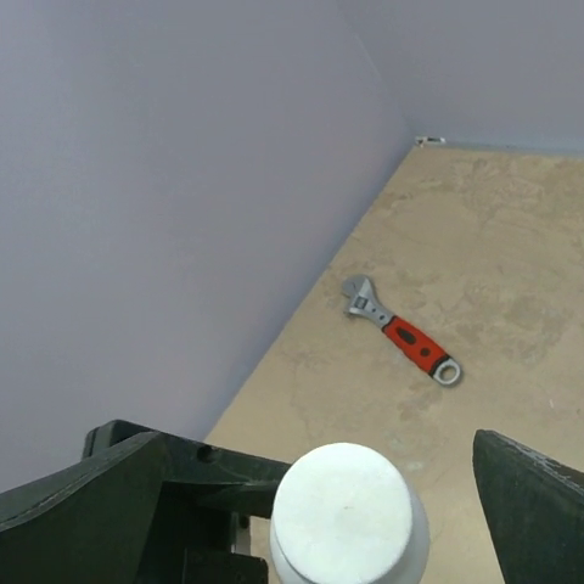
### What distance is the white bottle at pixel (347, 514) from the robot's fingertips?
About 0.024 m.

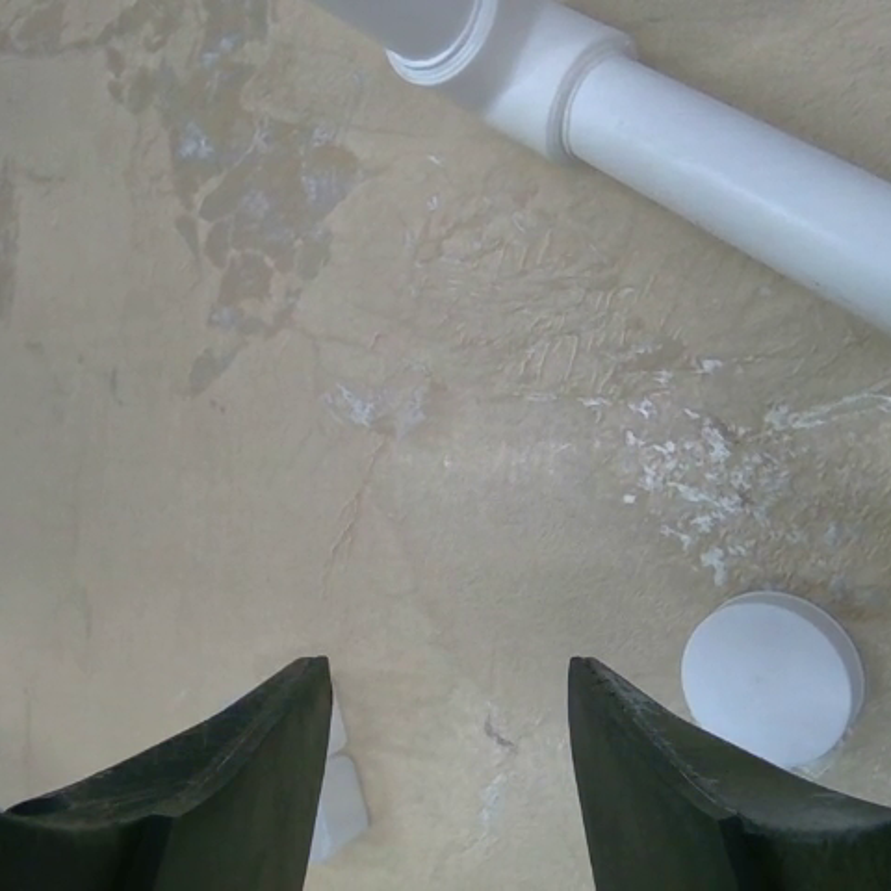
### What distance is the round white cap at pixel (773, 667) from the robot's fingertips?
About 0.086 m.

